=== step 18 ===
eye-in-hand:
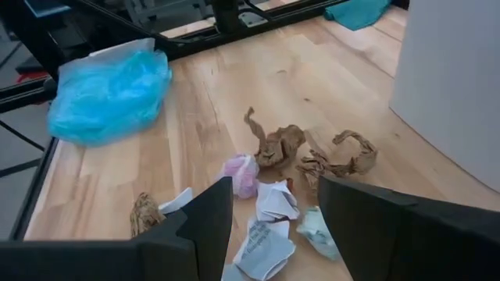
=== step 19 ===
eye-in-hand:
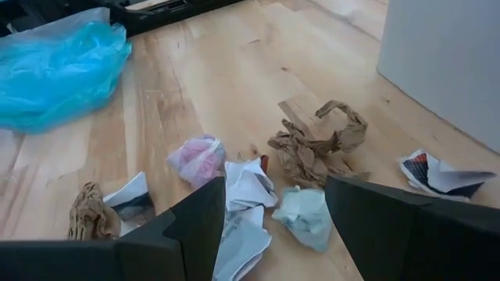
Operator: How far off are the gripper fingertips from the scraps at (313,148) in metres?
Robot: The scraps at (313,148) is 0.121 metres away.
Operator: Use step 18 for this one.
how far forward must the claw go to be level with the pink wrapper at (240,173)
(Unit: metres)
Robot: About 0.151 metres.
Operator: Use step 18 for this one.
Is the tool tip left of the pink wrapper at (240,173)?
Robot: no
